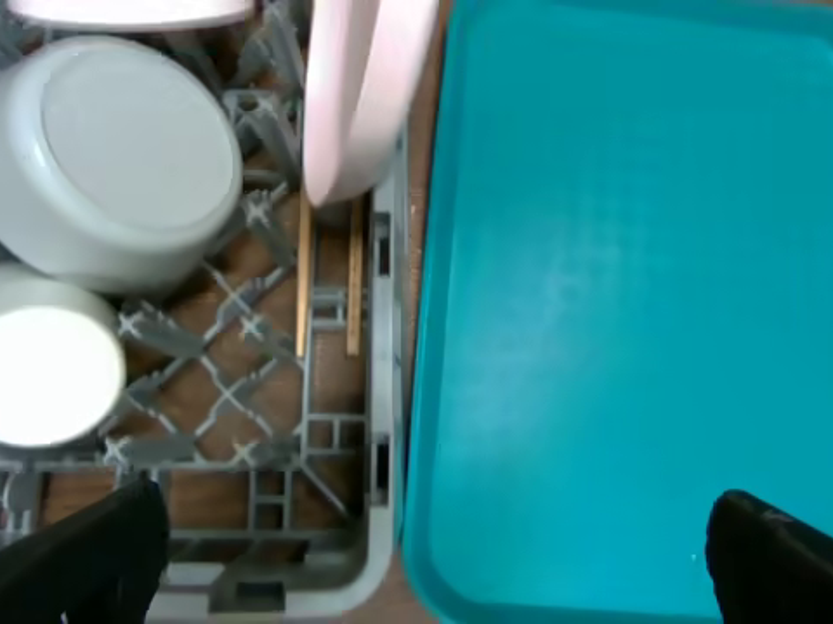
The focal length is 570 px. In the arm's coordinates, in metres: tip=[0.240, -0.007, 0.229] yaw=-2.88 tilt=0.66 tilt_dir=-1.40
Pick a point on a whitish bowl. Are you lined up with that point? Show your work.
Whitish bowl: pixel (103, 156)
Spot straight below the gripper: (409, 454)
Gap right in the image ≈ -0.133 m
Gap up in the image ≈ 0.123 m
Image right, in the arm's axes = (cos(yaw), sin(yaw)) = (cos(-2.88), sin(-2.88)) = (-0.966, -0.259)
Image up, in the arm's axes = (-sin(yaw), cos(yaw)) = (0.259, -0.966)
Move = gap right * image right + gap up * image up = -0.133 * (-0.966, -0.259) + 0.123 * (0.259, -0.966) = (0.160, -0.084) m
Goal = tip + move = (0.240, -0.007) + (0.160, -0.084) = (0.400, -0.091) m
Length of the move = sqrt(0.160^2 + (-0.084)^2) = 0.181 m
Lined up (within 0.02 m)? 0.181 >= 0.02, so no
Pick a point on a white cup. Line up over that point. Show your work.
White cup: pixel (32, 375)
Spot straight below the gripper: (409, 454)
Gap right in the image ≈ -0.149 m
Gap up in the image ≈ 0.033 m
Image right, in the arm's axes = (cos(yaw), sin(yaw)) = (cos(-2.88), sin(-2.88)) = (-0.966, -0.259)
Image up, in the arm's axes = (-sin(yaw), cos(yaw)) = (0.259, -0.966)
Move = gap right * image right + gap up * image up = -0.149 * (-0.966, -0.259) + 0.033 * (0.259, -0.966) = (0.152, 0.007) m
Goal = tip + move = (0.240, -0.007) + (0.152, 0.007) = (0.392, 0.000) m
Length of the move = sqrt(0.152^2 + 0.007^2) = 0.152 m
Lined up already (within 0.02 m)? 0.152 >= 0.02, so no
